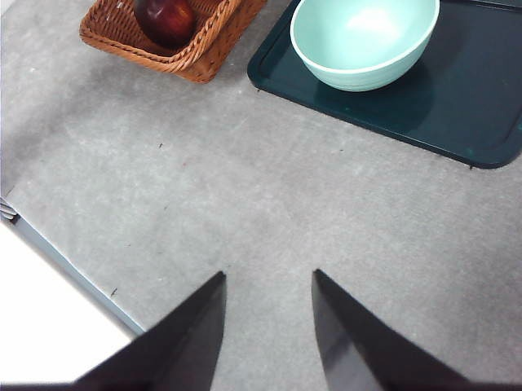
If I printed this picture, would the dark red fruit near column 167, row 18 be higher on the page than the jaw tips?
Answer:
Yes.
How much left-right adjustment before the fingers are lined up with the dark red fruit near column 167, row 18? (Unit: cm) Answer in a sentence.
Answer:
In the left-right direction, the dark red fruit near column 167, row 18 is displaced from the claw by 11.0 cm to the left.
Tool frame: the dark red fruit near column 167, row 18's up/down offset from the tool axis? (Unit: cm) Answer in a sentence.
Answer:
For the arm to point straight at the dark red fruit near column 167, row 18, its up/down shift in the gripper's own frame is 10.6 cm up.
